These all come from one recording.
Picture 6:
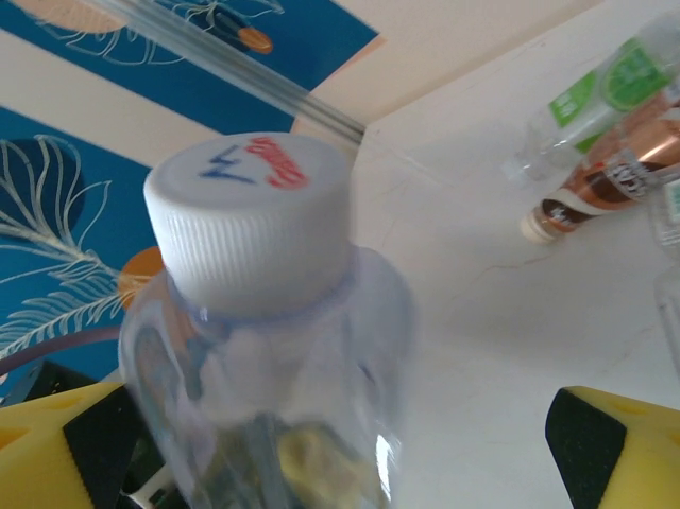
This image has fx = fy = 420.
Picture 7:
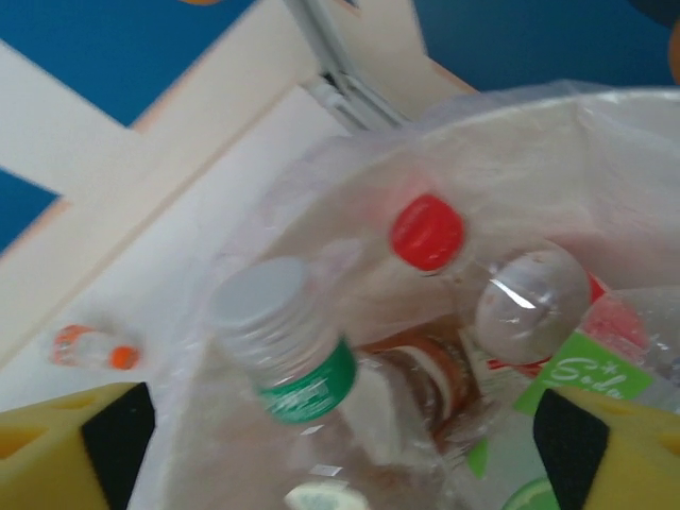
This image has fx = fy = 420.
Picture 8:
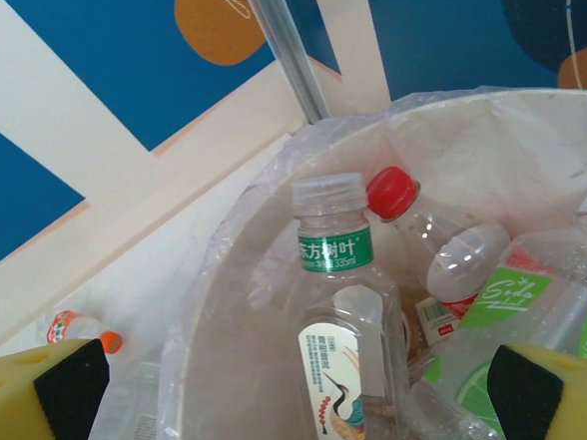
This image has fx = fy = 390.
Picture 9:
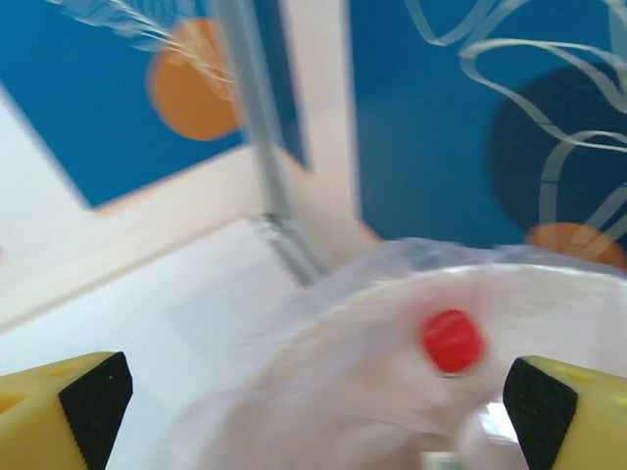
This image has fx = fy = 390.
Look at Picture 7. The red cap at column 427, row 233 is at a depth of 170 mm.
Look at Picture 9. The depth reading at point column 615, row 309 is 167 mm.
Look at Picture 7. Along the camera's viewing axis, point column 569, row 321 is 183 mm out.
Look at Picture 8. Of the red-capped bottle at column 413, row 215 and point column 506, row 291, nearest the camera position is point column 506, row 291.
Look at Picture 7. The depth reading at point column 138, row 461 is 90 mm.
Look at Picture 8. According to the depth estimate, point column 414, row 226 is 235 mm from the camera.
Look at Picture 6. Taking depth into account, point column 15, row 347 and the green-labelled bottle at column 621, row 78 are 805 mm apart.
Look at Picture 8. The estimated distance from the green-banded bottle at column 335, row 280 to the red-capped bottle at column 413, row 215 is 67 mm.
